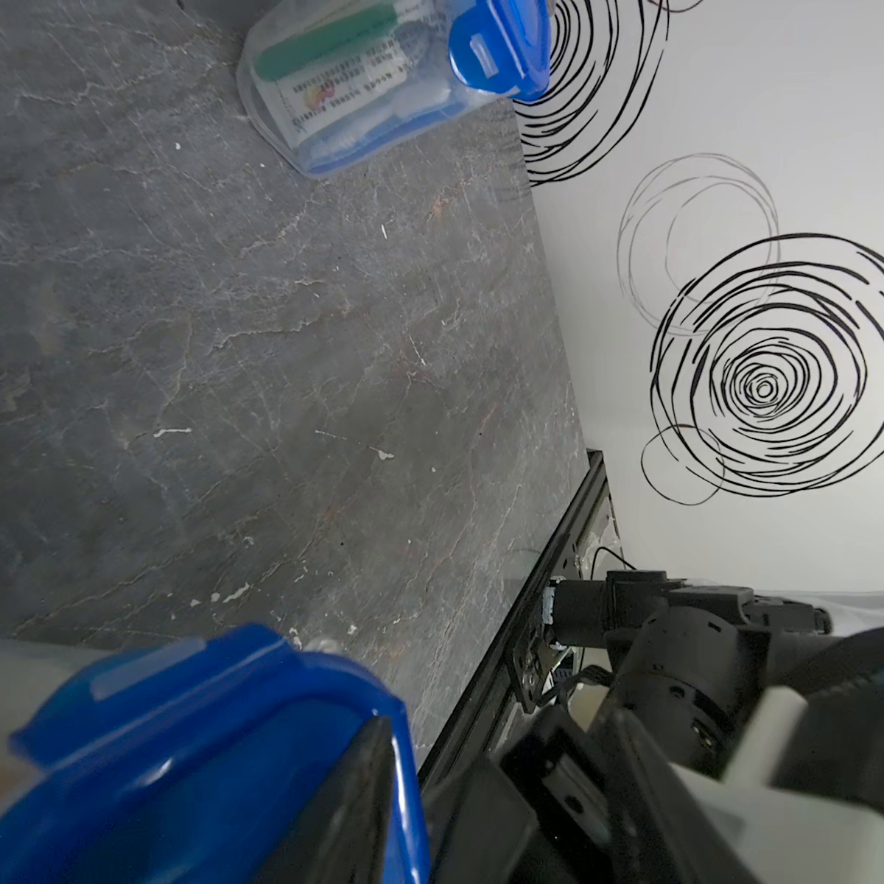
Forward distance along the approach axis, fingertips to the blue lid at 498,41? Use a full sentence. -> For the fingertips to be even with the blue lid at 498,41, the arm must advance 19.1 cm.
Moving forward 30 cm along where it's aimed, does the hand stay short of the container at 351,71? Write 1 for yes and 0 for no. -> 0
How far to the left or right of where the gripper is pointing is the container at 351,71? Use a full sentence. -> The lateral move that lines the hand up with the container at 351,71 is 6.8 cm to the left.
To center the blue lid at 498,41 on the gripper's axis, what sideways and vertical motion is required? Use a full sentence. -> Move the gripper 0.1 cm to the right and 13.6 cm up.
